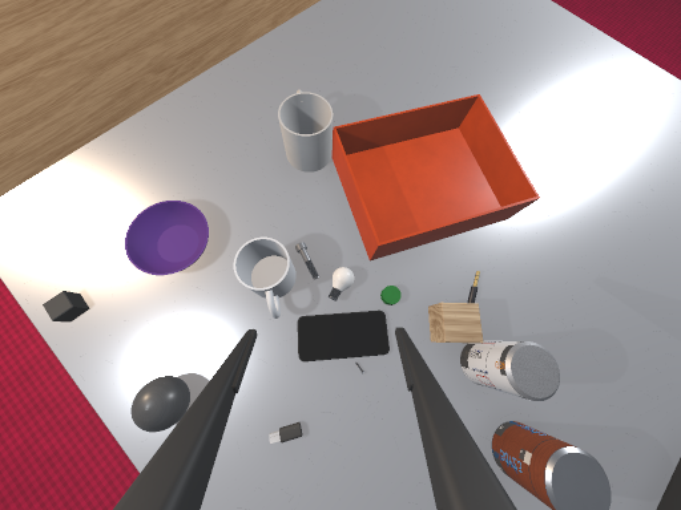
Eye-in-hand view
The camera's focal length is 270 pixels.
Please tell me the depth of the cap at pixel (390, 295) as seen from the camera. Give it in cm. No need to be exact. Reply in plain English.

The cap at pixel (390, 295) sits about 44 cm away.

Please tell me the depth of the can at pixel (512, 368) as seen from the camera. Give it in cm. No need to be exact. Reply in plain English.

The can at pixel (512, 368) sits about 32 cm away.

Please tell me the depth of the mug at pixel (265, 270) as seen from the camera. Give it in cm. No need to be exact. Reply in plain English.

The mug at pixel (265, 270) sits about 46 cm away.

